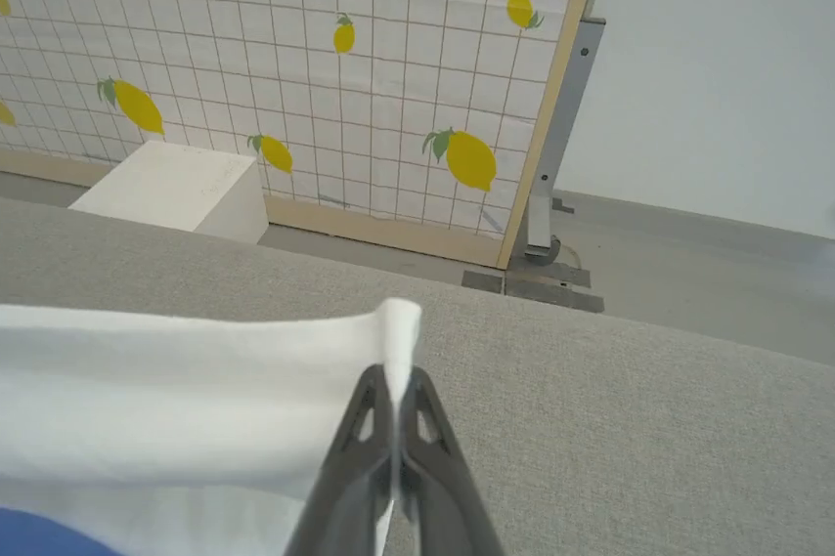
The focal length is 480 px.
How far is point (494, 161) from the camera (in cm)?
75.2
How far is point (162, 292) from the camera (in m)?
0.323
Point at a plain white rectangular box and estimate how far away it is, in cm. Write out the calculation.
Pixel: (183, 188)
Edge pixels: (108, 173), (263, 202)
Apparent size = sqrt((263 - 108)**2 + (202 - 173)**2) = 158 px
True size ~ 26.7 cm
Distance from the camera = focal length * true size / apparent size = 480 * 26.7 / 158 = 81.1 cm
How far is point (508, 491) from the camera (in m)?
0.234
